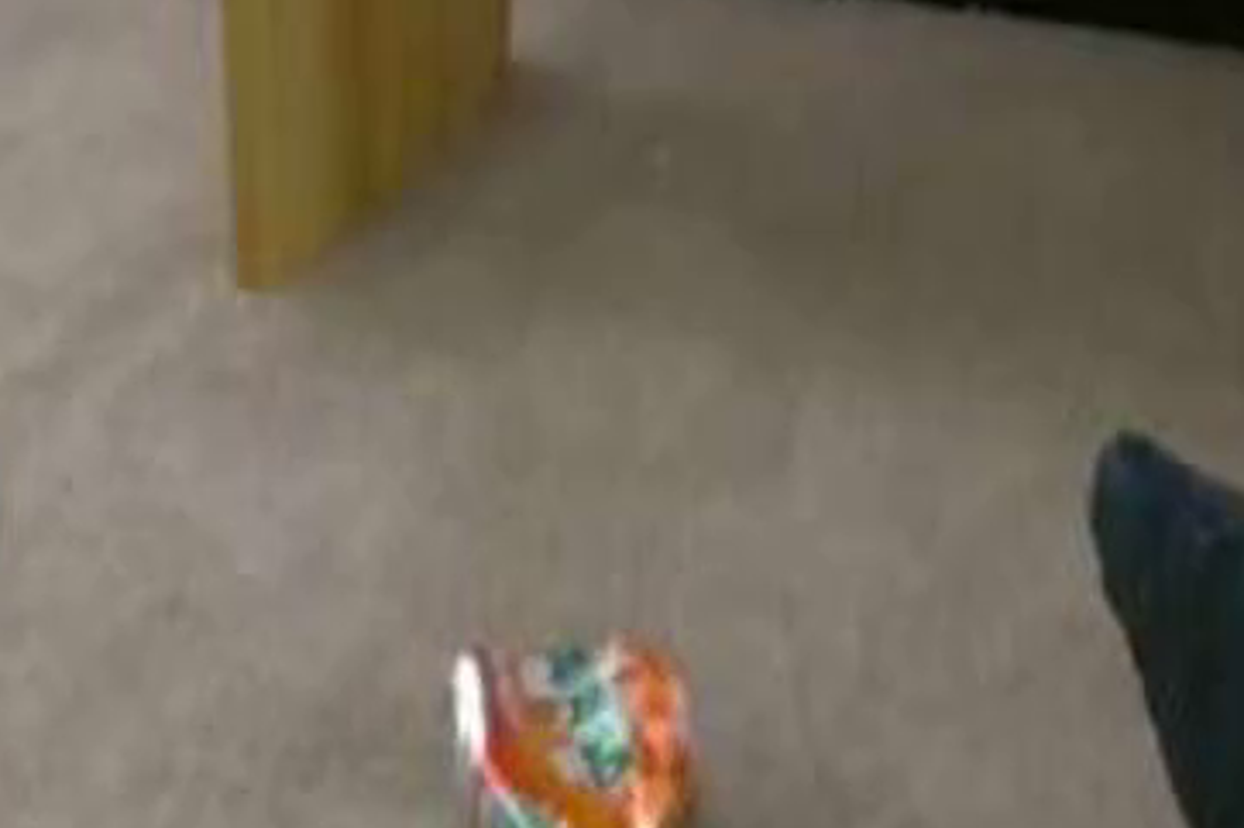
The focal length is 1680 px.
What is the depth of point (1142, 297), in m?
1.046
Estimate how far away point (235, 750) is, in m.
0.748
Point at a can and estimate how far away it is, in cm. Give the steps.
Position in the image: (575, 750)
Endpoints: (460, 771), (689, 745)
Span in pixels = sqrt((689 - 460)^2 + (771 - 745)^2) = 230 px
Actual span ≈ 9.3 cm
Distance from the camera = focal length * actual span / span in pixels = 1680 * 9.3 / 230 = 67.9 cm
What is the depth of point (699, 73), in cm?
135.2
